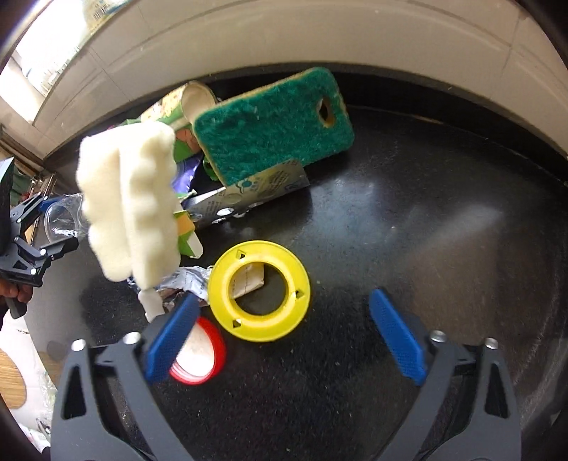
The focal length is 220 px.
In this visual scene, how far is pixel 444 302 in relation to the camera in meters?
0.117

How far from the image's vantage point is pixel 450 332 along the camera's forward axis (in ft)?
0.357

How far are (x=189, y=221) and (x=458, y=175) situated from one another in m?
0.215

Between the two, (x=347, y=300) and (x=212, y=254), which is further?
(x=212, y=254)

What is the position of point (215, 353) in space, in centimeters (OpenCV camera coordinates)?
(-4.6, 8.0, 12.3)

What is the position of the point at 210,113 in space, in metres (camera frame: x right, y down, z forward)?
(-0.045, -0.072, 0.112)

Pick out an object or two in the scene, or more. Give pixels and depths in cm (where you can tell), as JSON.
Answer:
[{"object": "green-and-yellow sponge", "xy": [273, 124], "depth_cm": 12.6}, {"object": "clear bag", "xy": [60, 216]}, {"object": "white foam brush", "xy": [131, 202], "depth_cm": 7.8}, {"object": "yellow plastic ring", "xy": [258, 291]}, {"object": "red cap", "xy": [198, 355], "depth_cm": 12.9}]

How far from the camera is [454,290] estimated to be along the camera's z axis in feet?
0.386

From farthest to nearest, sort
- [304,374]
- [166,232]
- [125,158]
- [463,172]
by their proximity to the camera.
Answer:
[463,172]
[304,374]
[166,232]
[125,158]

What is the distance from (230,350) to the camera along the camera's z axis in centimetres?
13.3

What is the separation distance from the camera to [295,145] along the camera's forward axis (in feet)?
0.448

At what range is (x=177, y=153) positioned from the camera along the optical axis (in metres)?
0.153

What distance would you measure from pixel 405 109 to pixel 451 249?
0.444 feet

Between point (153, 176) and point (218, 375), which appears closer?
point (153, 176)

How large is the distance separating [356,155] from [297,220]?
0.074 meters

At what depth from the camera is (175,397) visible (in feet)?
0.410

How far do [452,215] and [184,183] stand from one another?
0.219 m

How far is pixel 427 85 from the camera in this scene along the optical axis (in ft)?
0.424
